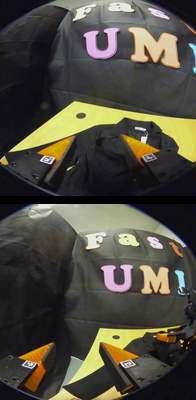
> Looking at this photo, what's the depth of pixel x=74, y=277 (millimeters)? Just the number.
890
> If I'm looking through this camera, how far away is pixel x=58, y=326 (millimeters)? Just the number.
759
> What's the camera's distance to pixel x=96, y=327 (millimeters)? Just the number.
877
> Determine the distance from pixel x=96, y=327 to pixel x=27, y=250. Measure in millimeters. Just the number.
920
